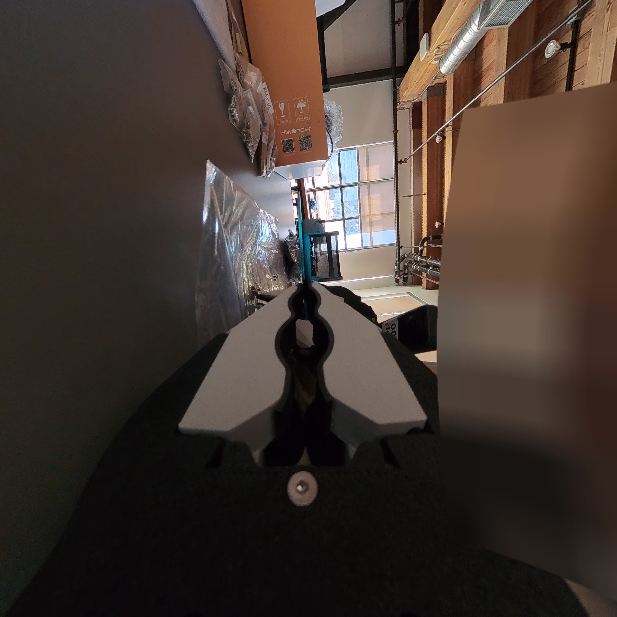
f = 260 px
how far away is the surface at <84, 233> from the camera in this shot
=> 6.9 cm
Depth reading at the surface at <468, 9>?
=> 318.0 cm
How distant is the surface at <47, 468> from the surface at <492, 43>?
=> 565.7 cm
